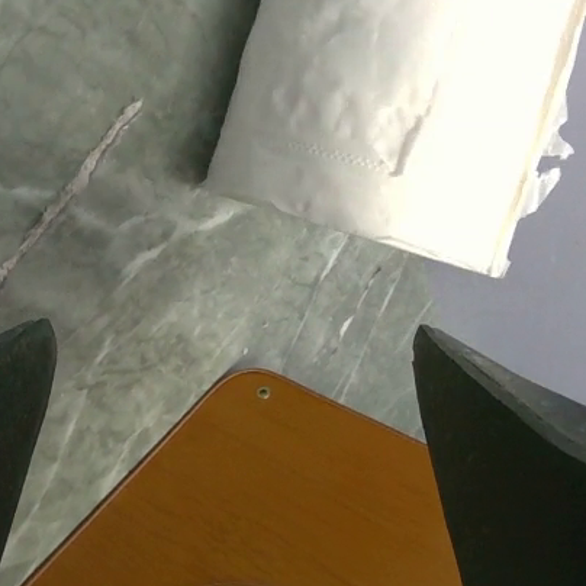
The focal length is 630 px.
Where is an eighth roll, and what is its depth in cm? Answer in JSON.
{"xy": [399, 84], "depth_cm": 16.5}
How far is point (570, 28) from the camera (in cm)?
18.3
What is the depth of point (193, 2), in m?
0.199
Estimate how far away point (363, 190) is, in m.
0.168
